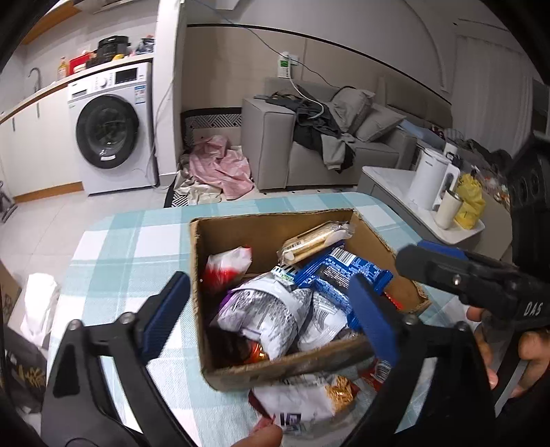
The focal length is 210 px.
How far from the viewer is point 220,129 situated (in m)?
1.954

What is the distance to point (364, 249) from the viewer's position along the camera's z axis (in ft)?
0.814

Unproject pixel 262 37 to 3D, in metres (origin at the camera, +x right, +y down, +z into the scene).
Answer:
(-0.066, -1.715, 1.525)

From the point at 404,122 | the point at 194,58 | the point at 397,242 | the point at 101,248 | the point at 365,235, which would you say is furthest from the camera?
the point at 404,122

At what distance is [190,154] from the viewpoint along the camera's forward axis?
5.795 feet

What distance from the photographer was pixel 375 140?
179.6 centimetres

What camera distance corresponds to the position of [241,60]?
1.633 meters

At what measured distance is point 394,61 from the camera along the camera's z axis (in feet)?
6.065

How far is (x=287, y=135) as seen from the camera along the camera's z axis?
122.8 centimetres

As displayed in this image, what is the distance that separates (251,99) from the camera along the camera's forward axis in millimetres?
1643

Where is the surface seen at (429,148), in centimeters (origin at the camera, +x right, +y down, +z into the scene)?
(178.9, -74.3, 177.2)

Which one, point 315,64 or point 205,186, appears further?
point 315,64

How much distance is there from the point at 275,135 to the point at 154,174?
991mm

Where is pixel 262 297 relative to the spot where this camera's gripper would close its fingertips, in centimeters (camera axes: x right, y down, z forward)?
(-0.6, 4.2, 5.5)

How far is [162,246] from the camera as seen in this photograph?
34.4 cm

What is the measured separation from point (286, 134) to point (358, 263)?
115.7 centimetres

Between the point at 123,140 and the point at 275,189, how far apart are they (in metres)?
1.202

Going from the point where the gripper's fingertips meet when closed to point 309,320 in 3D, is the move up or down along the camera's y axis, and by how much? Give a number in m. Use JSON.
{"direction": "down", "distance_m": 0.071}

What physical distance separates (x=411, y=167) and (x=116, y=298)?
2.483m

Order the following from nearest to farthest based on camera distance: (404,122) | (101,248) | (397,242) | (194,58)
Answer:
(101,248)
(397,242)
(194,58)
(404,122)

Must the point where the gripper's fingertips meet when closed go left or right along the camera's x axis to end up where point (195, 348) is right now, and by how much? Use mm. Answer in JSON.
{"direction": "left", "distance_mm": 89}

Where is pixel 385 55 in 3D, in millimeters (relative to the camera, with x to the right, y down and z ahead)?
(1467, -2008, 1794)

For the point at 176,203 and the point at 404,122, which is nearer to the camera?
the point at 176,203

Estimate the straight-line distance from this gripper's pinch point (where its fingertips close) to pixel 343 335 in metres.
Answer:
0.114

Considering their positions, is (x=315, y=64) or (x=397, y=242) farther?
(x=315, y=64)

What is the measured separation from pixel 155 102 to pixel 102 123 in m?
0.484

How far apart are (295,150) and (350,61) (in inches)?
63.76
